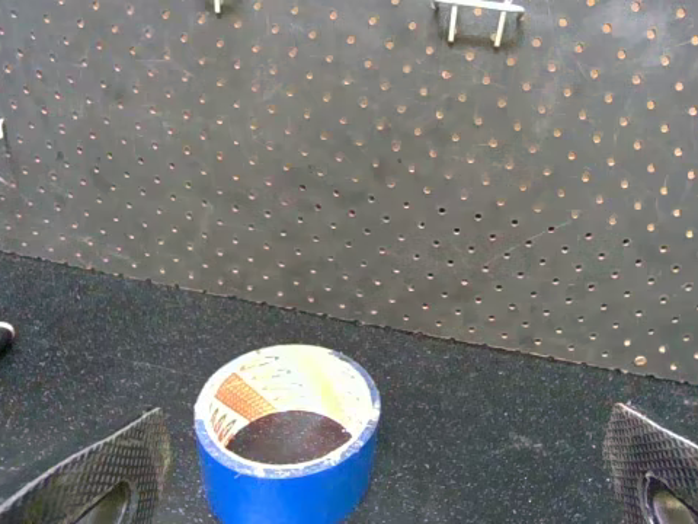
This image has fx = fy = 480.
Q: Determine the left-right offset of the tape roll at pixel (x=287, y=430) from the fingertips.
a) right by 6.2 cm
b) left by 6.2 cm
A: b
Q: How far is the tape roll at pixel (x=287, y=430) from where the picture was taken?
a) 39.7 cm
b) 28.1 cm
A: b
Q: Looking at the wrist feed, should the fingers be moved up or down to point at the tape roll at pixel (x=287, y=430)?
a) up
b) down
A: b
